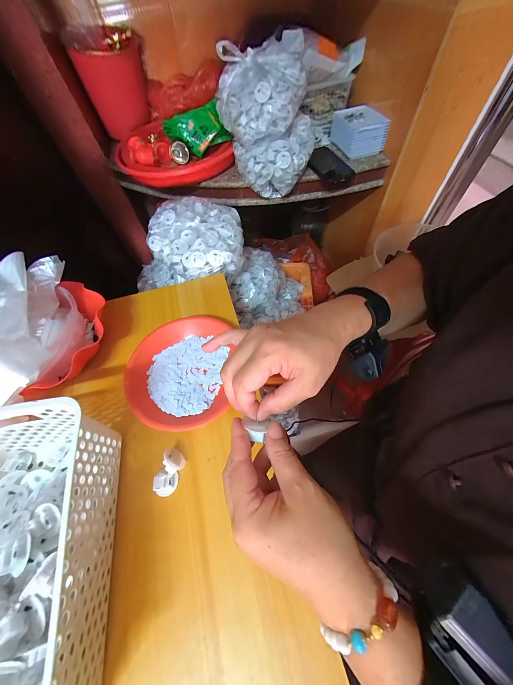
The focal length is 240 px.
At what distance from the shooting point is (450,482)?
183 mm

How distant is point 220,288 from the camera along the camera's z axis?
505 millimetres

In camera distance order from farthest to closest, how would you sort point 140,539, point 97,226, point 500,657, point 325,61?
point 97,226 → point 325,61 → point 140,539 → point 500,657

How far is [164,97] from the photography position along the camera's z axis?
0.698 metres

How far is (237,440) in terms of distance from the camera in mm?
207

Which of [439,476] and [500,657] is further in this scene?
[439,476]

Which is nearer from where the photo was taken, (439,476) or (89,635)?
(439,476)

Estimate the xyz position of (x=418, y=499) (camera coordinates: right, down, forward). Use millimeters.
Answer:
(144, 139, 210)

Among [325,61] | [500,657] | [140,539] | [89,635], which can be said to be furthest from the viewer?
[325,61]

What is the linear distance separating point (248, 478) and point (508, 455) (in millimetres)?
173

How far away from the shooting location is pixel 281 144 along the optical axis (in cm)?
54.0

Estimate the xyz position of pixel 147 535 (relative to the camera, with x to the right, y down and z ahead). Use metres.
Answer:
(-0.138, 0.244, 0.299)

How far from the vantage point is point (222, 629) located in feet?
0.804

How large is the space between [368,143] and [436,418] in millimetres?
732

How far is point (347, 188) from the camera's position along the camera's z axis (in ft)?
2.141

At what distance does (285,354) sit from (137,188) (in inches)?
31.99

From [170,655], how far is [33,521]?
0.632 feet

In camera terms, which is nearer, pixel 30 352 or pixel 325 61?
pixel 30 352

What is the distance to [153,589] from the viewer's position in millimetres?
270

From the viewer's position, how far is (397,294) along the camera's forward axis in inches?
11.16

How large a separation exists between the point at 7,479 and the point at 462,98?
105.5 centimetres

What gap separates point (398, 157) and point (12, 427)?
0.940m

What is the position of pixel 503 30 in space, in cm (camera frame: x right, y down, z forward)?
(43.6, -55.1, 41.6)
